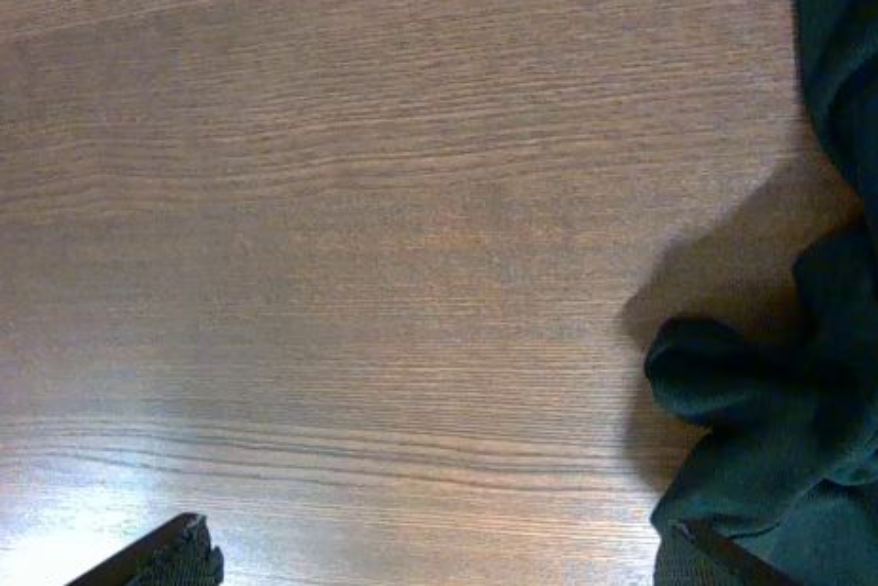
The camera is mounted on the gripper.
how far forward must the claw go to be level with the dark cloth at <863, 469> -> 0.119 m
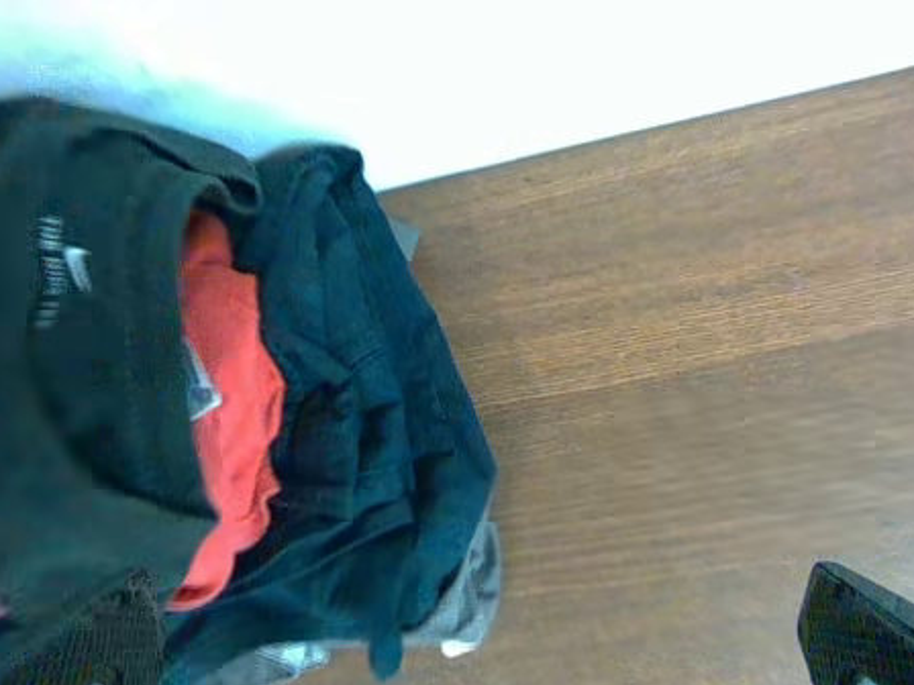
how far forward must the claw go to be level with the dark cloth at <15, 439> -> 0.128 m
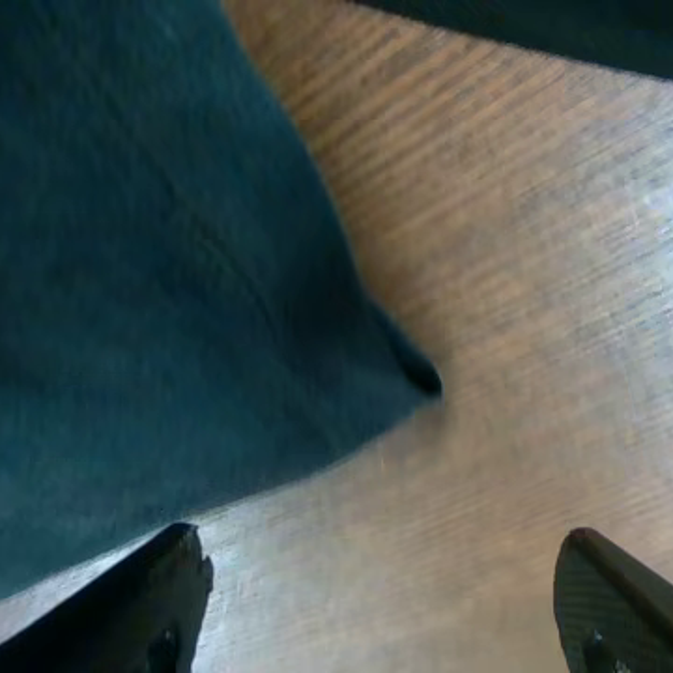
how far forward must the claw go to be level with the dark cloth at <96, 348> -> 0.035 m
